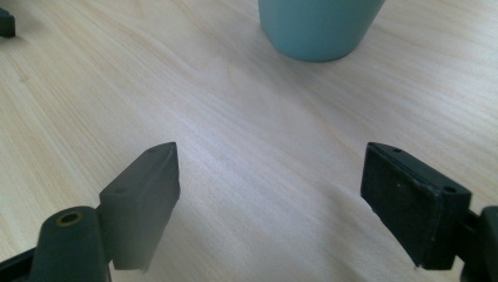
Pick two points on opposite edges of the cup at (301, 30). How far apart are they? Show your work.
True span ≈ 6.2 cm
Edges: (264, 30), (365, 30)
Span in pixels = 365 - 264 = 101 px
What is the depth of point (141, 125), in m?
0.14
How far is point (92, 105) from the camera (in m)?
0.15
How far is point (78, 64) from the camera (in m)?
0.17
